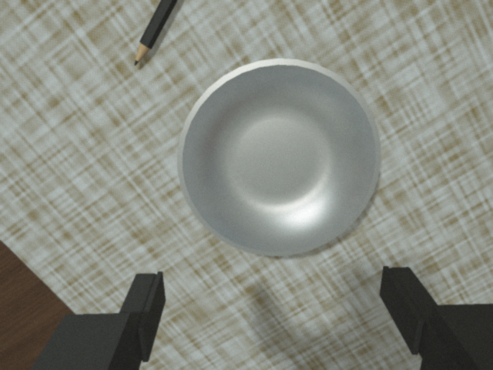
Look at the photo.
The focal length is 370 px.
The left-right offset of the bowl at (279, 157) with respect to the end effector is 1.3 cm right.
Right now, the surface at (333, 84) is 12.0 cm from the gripper tips.
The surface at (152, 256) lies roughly 14.7 cm from the fingertips.
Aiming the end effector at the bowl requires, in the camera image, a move up.
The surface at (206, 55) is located 14.2 cm from the end effector's fingertips.
